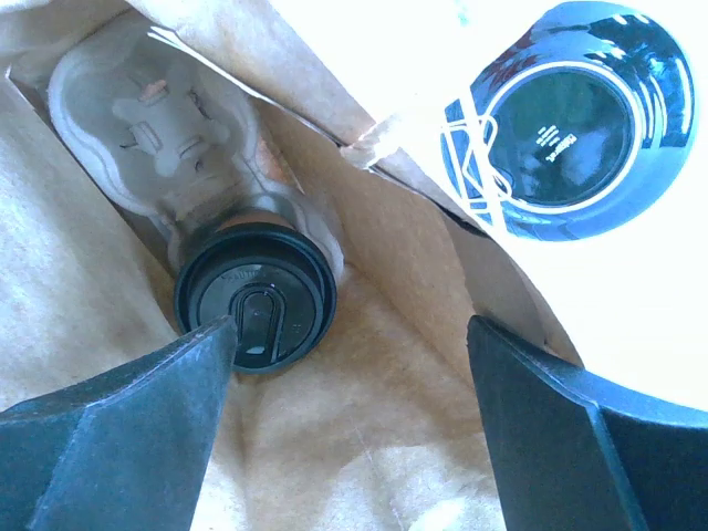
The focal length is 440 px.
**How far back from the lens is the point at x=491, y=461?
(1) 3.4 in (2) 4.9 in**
(2) 4.9 in

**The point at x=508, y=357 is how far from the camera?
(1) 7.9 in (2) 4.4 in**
(2) 4.4 in

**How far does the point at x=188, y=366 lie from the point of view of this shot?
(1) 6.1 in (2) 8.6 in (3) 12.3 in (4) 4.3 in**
(4) 4.3 in

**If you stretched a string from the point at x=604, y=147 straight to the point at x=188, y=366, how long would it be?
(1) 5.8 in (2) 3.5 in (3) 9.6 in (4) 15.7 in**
(4) 15.7 in

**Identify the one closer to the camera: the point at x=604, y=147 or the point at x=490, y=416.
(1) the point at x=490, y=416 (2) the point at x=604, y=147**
(1) the point at x=490, y=416

